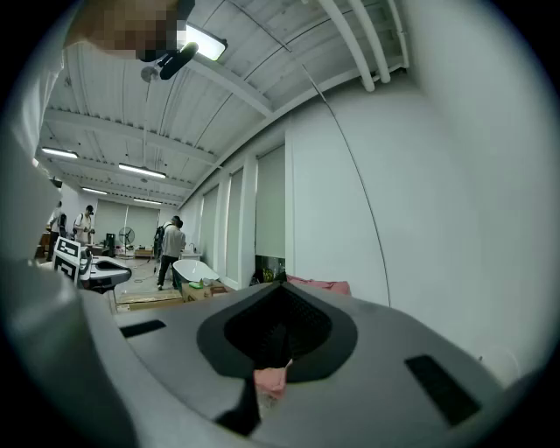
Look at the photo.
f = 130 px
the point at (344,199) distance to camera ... 959 mm
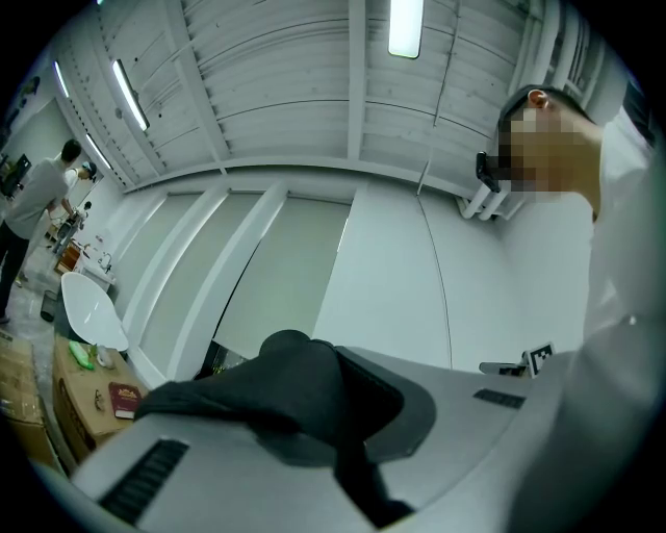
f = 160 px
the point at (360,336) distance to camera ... 788 mm
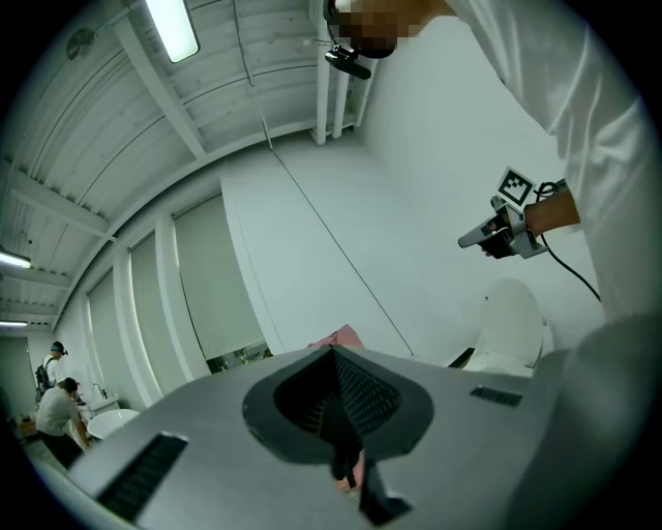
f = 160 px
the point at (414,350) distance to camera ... 1053 mm
